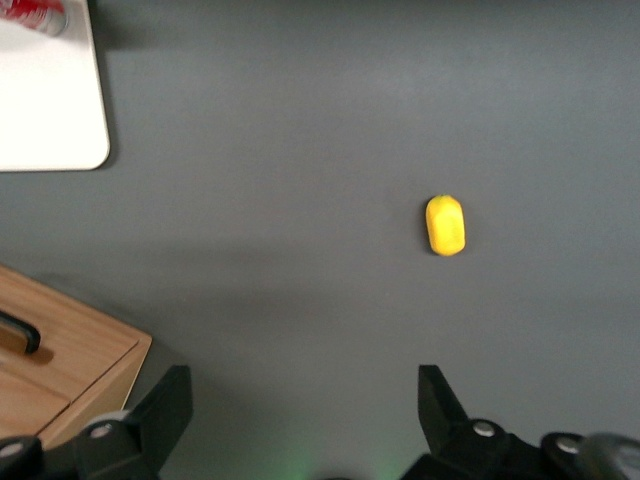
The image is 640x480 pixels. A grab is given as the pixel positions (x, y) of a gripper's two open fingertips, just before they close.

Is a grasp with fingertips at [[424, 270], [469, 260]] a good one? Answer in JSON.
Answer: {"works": false, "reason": "misses"}

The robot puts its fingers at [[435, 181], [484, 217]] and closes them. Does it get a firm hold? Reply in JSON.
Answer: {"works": false, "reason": "slips"}

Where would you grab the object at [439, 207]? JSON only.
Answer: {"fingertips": [[418, 228], [466, 220]]}

